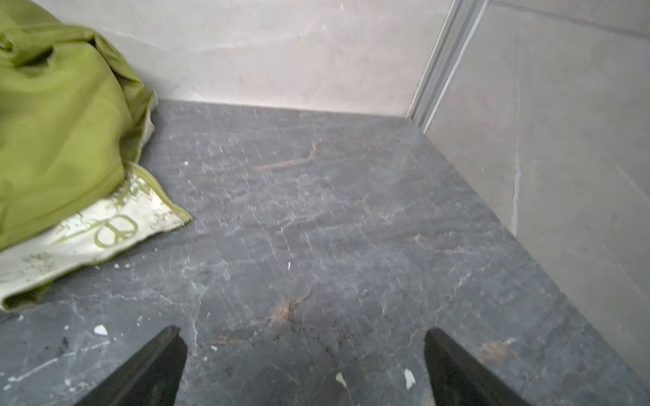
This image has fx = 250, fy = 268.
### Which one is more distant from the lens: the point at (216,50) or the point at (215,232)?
point at (216,50)

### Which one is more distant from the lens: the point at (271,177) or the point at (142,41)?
point at (142,41)

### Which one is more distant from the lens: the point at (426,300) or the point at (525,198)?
point at (525,198)

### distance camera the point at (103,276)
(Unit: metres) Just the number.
0.177

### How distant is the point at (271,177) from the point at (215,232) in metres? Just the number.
0.094

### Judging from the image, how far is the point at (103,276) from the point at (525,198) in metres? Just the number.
0.470

